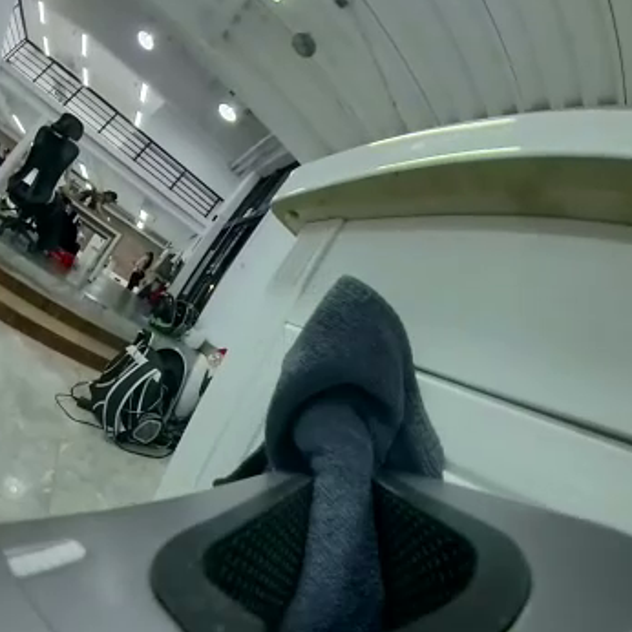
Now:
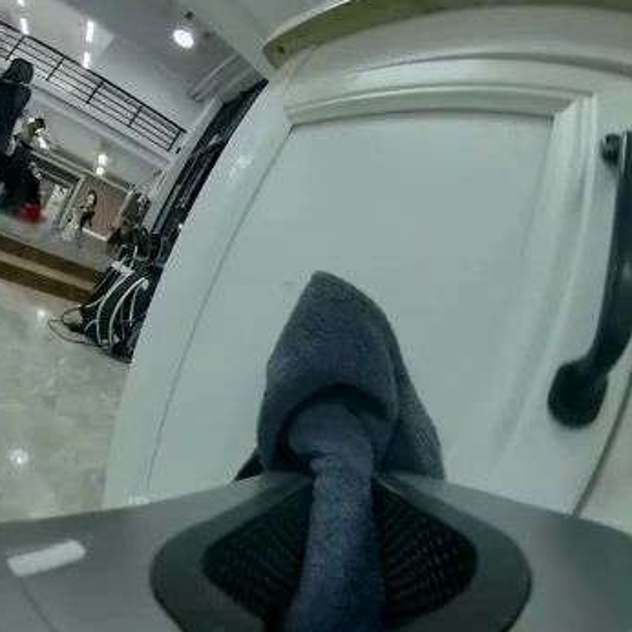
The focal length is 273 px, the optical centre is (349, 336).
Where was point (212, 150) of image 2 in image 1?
[247, 223]
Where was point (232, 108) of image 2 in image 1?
[268, 184]
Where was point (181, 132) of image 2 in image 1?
[219, 201]
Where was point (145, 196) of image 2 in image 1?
[179, 257]
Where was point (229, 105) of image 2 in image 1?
[265, 180]
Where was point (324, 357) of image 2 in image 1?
moved
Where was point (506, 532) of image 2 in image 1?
on the gripper
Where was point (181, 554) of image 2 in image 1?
on the gripper
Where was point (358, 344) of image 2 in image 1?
moved
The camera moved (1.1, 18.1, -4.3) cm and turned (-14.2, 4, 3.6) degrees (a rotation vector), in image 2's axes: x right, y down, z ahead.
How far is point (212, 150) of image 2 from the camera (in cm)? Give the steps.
In image 1: (247, 223)
Lens distortion: too large to triangulate
Depth by eye ≈ 382.2 cm
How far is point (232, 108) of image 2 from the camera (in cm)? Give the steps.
In image 1: (268, 184)
Lens distortion: too large to triangulate
Depth by eye ≈ 389.4 cm
